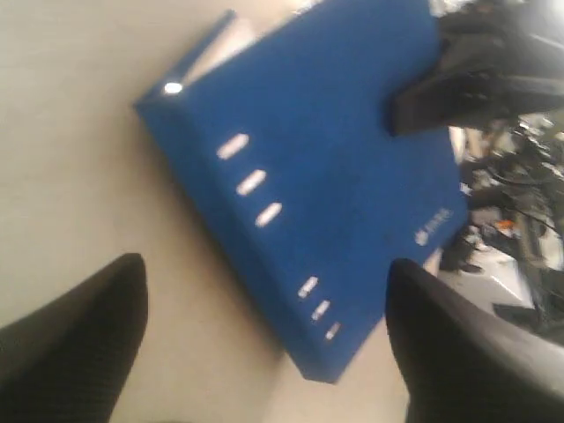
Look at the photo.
Please compare point (x=392, y=383) and point (x=500, y=327) and say which is nearer to the camera.
Answer: point (x=500, y=327)
Camera-wise, point (x=437, y=286) or point (x=151, y=107), which is closer?
Answer: point (x=437, y=286)
How far away from the viewer does point (x=99, y=113) sit? Report lengths in centimetres. Roughly is fine. Number only.
Answer: 19
Guess how far point (x=281, y=15) is from the lens. Report lengths in centimetres. Roughly is fine. Number only.
Answer: 39
Camera-to-point (x=59, y=313) range? Report lengths in centimetres. Roughly is fine. Number only.
Answer: 8
